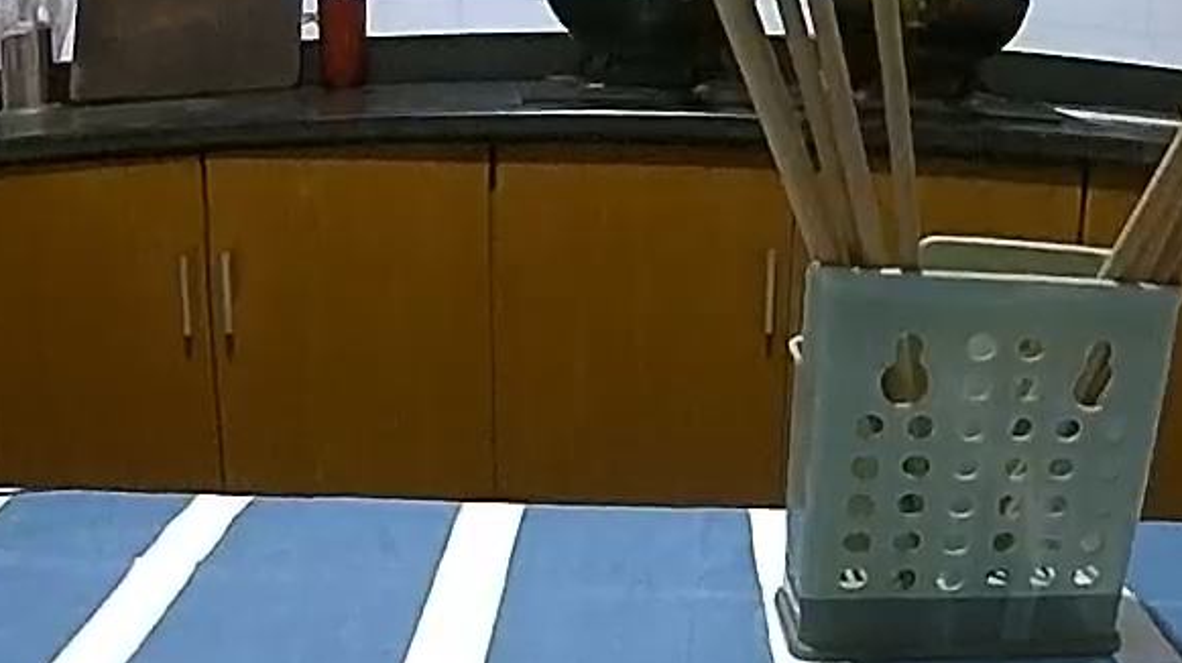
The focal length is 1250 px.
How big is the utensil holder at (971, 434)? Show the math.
Real size ≈ 15.8 cm
Edges: (959, 657), (995, 240)
Size in pixels = √((995 - 959)² + (657 - 240)²) = 419 px
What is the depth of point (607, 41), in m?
1.676
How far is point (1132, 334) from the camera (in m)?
0.408
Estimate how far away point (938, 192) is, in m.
1.525
